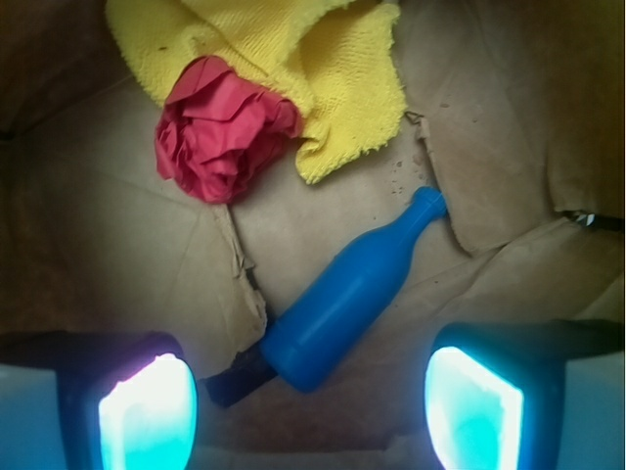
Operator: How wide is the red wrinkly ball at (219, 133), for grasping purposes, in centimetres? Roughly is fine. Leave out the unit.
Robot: 5
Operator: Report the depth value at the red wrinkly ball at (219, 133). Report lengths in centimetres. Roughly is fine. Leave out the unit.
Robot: 11
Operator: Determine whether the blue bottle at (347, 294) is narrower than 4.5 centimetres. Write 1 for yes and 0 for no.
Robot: 1
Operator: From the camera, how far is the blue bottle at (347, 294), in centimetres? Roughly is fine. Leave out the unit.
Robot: 14
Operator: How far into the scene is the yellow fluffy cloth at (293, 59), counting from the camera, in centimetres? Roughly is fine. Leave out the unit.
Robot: 14
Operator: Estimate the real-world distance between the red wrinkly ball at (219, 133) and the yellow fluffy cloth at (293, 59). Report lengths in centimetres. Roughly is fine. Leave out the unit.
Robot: 6
